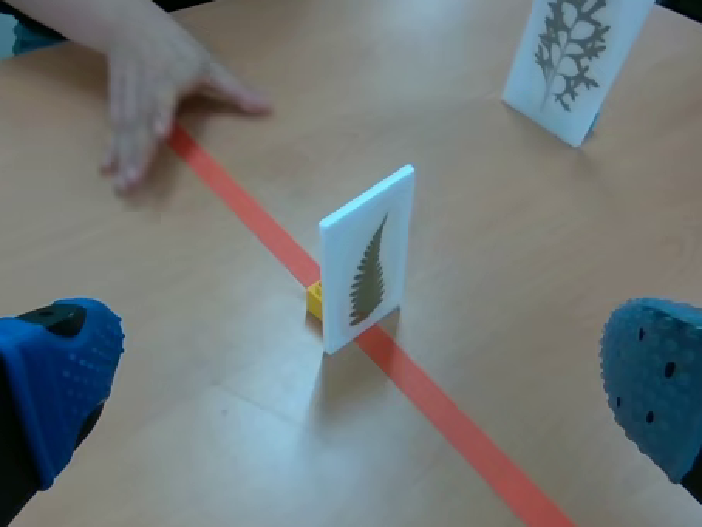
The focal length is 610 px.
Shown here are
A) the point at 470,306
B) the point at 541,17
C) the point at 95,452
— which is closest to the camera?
the point at 95,452

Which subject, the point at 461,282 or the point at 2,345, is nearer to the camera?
the point at 2,345

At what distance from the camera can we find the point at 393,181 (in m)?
0.31

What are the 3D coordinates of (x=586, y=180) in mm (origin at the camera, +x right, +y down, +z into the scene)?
(189, -67, 505)

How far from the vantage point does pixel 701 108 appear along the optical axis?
0.59 meters

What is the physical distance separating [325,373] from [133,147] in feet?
0.76

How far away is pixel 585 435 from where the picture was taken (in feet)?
1.13

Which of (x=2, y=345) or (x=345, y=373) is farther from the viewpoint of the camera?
(x=345, y=373)

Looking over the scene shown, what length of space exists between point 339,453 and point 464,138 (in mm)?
311

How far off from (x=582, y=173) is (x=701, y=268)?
11.7 centimetres

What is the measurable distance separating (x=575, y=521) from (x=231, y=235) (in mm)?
277

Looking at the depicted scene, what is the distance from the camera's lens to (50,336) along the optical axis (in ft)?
0.29

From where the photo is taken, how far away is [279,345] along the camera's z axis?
0.37 m

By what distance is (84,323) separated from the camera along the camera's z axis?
0.323ft

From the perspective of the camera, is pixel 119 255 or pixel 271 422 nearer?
pixel 271 422

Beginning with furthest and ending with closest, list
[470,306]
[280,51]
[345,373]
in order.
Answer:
1. [280,51]
2. [470,306]
3. [345,373]

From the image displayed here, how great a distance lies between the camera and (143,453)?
1.026 ft

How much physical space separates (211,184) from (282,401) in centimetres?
19.6

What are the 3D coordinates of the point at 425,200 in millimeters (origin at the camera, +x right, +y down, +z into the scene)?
(56, -48, 471)

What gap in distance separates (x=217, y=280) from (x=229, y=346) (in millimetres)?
55

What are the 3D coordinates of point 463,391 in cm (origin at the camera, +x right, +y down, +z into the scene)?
(6.5, 7.5, 35.7)

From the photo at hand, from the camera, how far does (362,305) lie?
360mm

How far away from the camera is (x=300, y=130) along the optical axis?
0.52 metres
